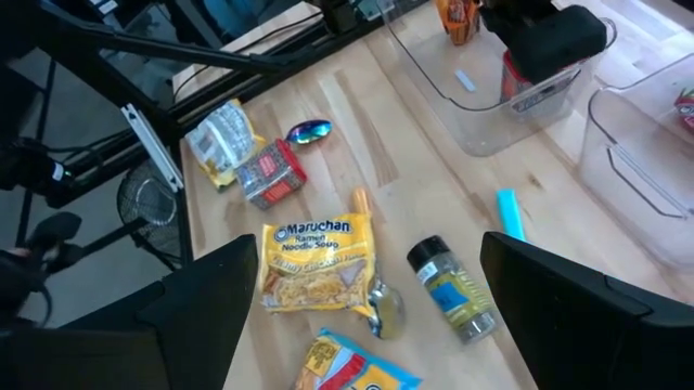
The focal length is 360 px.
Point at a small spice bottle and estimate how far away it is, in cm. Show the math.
Position in the image: (463, 301)
Endpoints: (421, 240), (486, 334)
Size in the image = √((486 - 421)² + (334 - 240)²) = 114 px
Real size ≈ 10.4 cm
Depth = focal length · real size / size in the image = 360 · 10.4 / 114 = 32.8 cm
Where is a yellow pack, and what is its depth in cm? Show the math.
Position in the image: (319, 255)
Endpoints: (316, 221), (316, 309)
Size in the image = 309 - 221 = 88 px
Real size ≈ 10.3 cm
Depth = focal length · real size / size in the image = 360 · 10.3 / 88 = 42.1 cm
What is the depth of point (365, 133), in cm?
50.9
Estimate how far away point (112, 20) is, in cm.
141.2
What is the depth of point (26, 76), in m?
2.837
